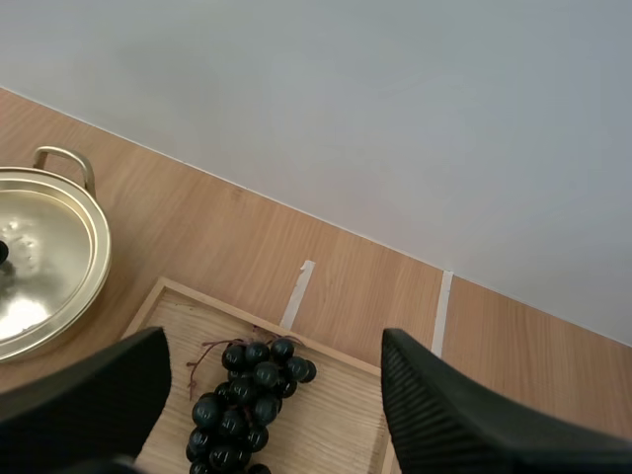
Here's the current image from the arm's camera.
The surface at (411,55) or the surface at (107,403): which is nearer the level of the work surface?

The surface at (411,55)

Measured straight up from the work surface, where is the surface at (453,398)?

About 12.4 inches

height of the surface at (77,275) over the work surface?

About 2.7 inches

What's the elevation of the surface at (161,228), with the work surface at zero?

About 0.0 inches

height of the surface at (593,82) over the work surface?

About 10.4 inches

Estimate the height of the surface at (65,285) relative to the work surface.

About 2.7 inches

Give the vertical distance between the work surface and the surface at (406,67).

About 8.8 inches

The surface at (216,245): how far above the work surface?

About 0.0 inches

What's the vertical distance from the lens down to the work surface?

About 15.1 inches

